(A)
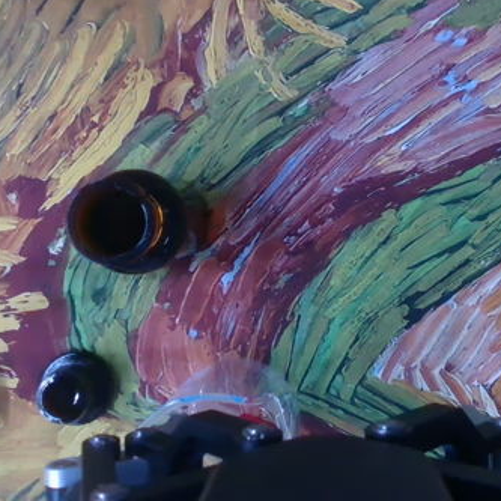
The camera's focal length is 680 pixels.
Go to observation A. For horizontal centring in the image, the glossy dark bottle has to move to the right.
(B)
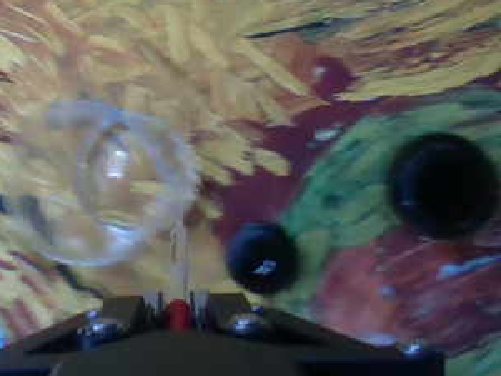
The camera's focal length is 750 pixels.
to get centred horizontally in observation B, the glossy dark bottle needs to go left.
